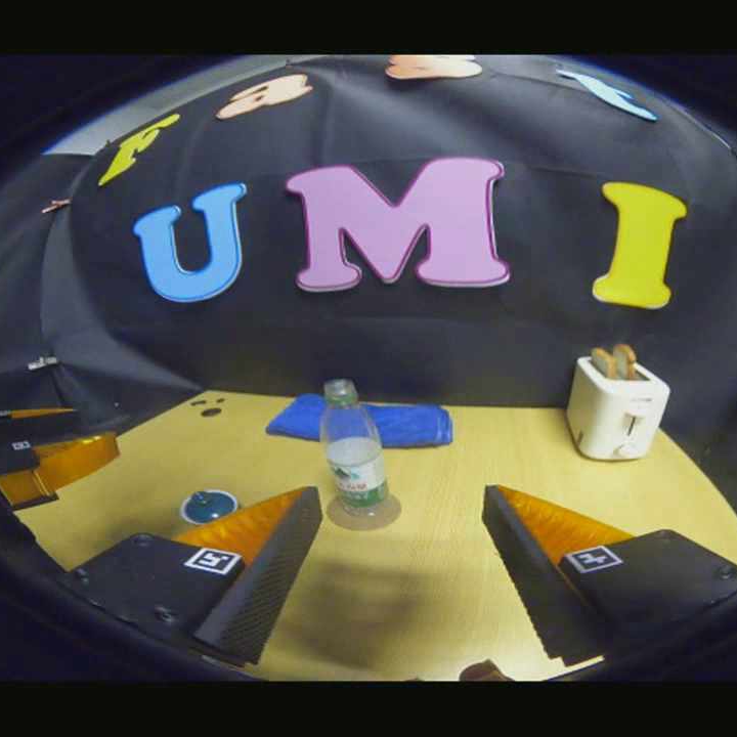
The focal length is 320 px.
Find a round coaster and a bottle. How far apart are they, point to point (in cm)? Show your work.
Round coaster: at (384, 515), depth ≈ 39.4 cm
Bottle: at (347, 431), depth ≈ 32.6 cm
Difference across the image ≈ 14.8 cm
Depth difference = 39.4 − 32.6 = 6.8 cm
Total distance = √(difference across the image² + depth difference²) = √(14.8² + 6.8²) = 16.3 cm
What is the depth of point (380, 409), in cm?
64.9
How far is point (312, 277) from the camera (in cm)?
55.8
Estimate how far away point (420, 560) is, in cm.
31.4
